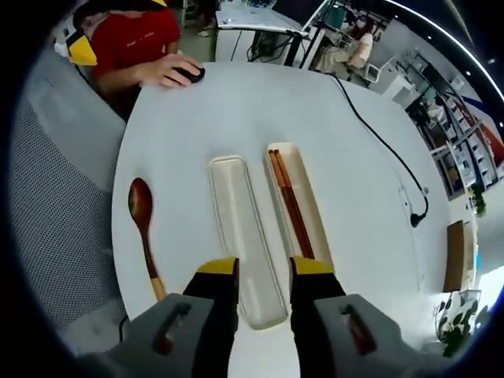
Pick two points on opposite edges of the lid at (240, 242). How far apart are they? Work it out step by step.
Actual size ~ 5.2 cm
Edges: (224, 247), (264, 236)
Size in pixels = sqrt((264 - 224)**2 + (247 - 236)**2) = 41 px
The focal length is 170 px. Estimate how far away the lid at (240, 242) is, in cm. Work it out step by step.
Depth = focal length * actual size / size in pixels = 170 * 5.2 / 41 = 21.6 cm
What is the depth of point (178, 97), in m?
0.28
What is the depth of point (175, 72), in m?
0.27
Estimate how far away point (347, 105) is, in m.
0.40
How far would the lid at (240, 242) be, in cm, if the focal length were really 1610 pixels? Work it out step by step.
Depth = focal length * actual size / size in pixels = 1610 * 5.2 / 41 = 204.2 cm
